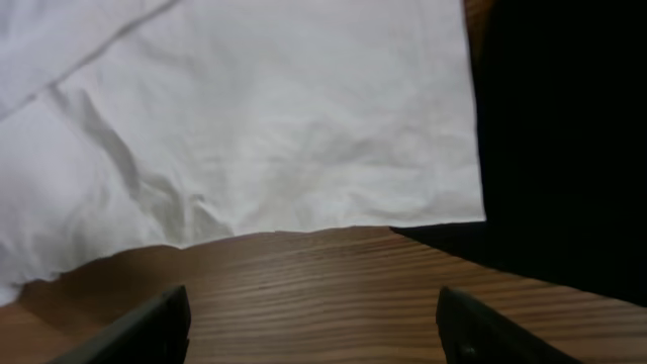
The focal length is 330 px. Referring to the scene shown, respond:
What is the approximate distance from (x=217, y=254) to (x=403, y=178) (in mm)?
172

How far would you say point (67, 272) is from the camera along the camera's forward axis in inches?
13.80

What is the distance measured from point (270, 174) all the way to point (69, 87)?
0.18 m

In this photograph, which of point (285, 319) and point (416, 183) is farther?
point (285, 319)

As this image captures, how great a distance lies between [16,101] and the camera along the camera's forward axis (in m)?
0.28

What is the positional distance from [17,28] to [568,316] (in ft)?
1.50

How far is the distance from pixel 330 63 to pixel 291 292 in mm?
187

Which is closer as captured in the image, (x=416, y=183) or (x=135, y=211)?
(x=416, y=183)

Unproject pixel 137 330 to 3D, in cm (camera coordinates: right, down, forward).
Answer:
(-3.8, 3.1, 6.7)

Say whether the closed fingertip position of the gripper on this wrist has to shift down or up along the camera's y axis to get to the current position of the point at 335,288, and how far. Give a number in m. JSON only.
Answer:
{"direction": "down", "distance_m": 0.052}

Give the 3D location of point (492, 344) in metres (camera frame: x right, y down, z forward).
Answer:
(0.036, 0.034, 0.067)

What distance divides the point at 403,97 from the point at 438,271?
0.414 ft

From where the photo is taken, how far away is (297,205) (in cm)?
24.5

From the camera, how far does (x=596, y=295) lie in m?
0.21

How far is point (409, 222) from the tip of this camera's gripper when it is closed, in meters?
0.14

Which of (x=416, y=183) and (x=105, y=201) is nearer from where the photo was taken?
(x=416, y=183)

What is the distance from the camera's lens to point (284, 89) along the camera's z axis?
0.707 ft

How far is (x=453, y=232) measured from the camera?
0.712 ft

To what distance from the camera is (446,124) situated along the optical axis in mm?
197

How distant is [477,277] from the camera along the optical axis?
0.752ft

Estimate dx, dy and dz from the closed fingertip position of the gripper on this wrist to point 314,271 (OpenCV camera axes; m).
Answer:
(-0.004, 0.038, 0.169)

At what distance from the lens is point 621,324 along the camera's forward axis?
8.46 inches

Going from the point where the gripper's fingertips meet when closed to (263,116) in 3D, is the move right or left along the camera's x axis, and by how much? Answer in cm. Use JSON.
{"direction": "left", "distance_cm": 3.9}

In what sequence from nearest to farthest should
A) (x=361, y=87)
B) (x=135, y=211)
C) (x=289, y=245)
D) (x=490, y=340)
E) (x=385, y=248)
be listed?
(x=490, y=340) < (x=361, y=87) < (x=385, y=248) < (x=289, y=245) < (x=135, y=211)

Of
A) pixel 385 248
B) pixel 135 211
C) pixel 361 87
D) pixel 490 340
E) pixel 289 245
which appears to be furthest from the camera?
pixel 135 211

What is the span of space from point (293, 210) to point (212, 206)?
70mm

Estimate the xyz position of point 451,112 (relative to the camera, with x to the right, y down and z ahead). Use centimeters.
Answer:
(7.8, -4.0, 19.4)
